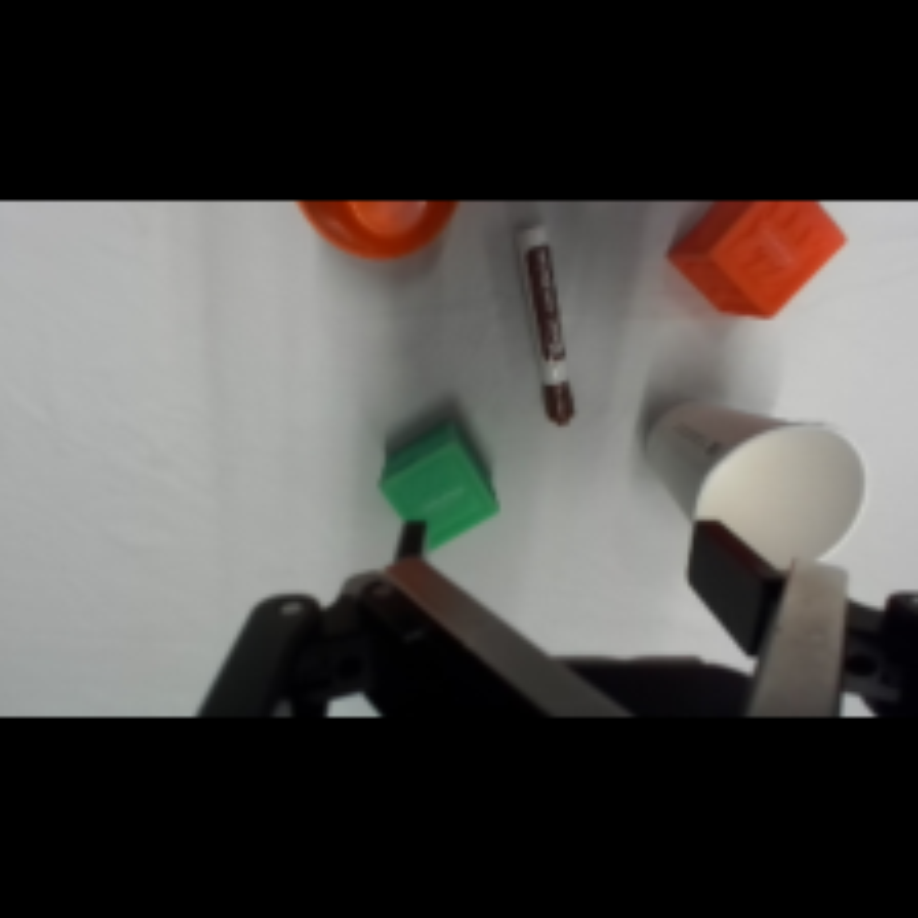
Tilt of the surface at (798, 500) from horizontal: 50°
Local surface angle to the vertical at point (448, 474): 87°
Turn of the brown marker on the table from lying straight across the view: 77°
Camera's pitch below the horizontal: 71°
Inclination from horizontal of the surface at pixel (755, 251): 3°
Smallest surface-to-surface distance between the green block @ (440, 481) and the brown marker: 5 cm
